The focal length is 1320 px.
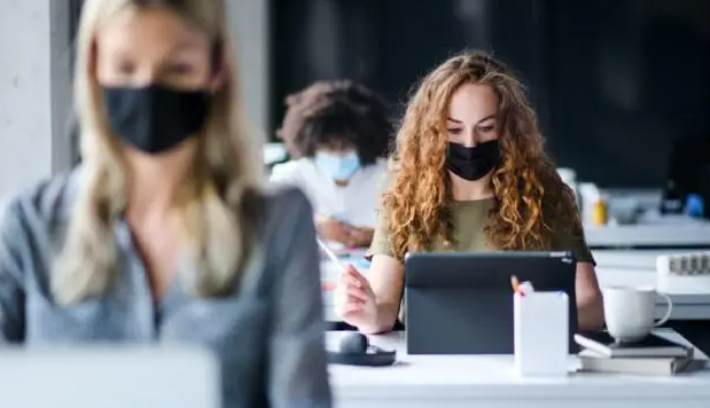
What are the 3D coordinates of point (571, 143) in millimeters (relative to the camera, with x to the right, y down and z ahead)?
(1427, -396, 8717)

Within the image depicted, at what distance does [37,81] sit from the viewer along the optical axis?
4.74m

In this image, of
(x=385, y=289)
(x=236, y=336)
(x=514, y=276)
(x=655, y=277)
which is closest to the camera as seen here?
(x=236, y=336)

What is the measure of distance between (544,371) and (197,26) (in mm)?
1266

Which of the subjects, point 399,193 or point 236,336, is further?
point 399,193

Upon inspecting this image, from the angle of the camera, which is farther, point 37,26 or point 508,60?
point 508,60

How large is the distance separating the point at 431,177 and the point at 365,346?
0.61 metres

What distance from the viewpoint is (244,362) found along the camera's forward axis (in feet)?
4.88

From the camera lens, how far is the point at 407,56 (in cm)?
880

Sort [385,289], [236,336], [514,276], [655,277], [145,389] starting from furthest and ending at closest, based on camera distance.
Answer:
[655,277], [385,289], [514,276], [236,336], [145,389]

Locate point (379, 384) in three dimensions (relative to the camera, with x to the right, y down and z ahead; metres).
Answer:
(0.04, 0.33, 2.45)

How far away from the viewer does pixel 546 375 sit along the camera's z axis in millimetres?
2508

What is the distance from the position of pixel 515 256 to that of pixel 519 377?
25 centimetres

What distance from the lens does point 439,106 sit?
124 inches

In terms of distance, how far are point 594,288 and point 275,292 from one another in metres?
1.72

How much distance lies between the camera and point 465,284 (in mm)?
2627

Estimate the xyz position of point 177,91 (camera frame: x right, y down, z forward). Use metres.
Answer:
(-0.21, -0.13, 1.54)

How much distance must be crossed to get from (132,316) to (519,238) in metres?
1.76

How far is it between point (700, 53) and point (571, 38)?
0.84m

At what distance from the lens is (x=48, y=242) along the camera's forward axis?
4.97 ft

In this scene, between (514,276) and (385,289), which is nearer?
(514,276)

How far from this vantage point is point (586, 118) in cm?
871

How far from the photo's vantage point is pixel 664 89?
869 centimetres
